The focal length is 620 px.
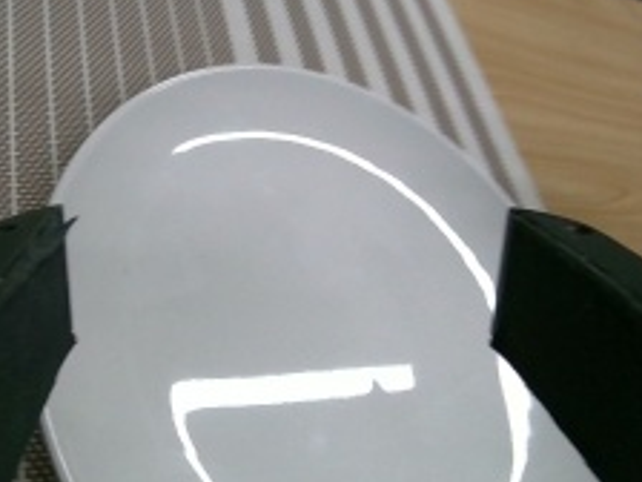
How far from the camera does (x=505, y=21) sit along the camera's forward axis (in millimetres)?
389

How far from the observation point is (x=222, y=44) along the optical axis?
250 mm

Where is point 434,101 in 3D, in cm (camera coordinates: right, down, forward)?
(5.3, -6.7, 30.7)

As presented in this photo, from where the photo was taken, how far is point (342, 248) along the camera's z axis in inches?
9.12

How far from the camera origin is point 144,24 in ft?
0.761

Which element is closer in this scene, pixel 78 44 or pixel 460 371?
pixel 78 44

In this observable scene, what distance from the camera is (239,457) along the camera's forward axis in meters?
0.176

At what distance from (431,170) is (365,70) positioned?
0.060 meters

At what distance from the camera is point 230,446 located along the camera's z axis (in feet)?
0.577

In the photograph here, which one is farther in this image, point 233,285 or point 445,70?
point 445,70

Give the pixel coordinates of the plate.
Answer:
[296, 299]

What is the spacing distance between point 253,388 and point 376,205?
9.7 cm

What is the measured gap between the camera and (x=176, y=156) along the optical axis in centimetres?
21.1

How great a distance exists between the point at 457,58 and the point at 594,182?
97mm

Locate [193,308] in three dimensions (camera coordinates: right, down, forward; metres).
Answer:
(-0.039, 0.021, 0.189)

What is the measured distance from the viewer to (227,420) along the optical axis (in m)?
0.179

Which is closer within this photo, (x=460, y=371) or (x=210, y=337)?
(x=210, y=337)

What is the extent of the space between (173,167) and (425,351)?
11.0cm
